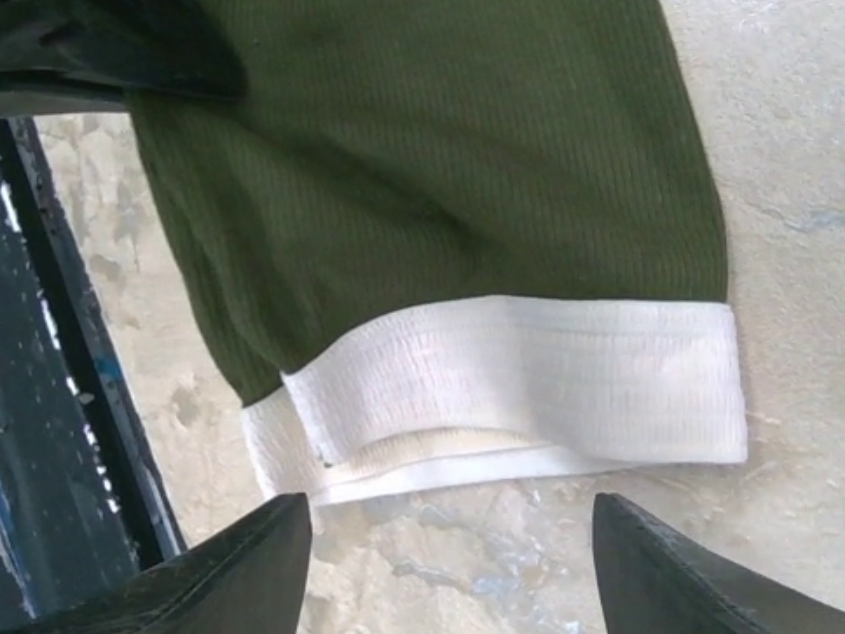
**Question:** How far is the green cloth located at (456, 156) displaced sideways from the gripper fingers? Answer in centimeters.
**Answer:** 0.3 cm to the right

**Question:** Is the gripper going to be short of the green cloth located at (456, 156) even after moving 20 cm in the direction it points? Return a boolean.
**Answer:** False

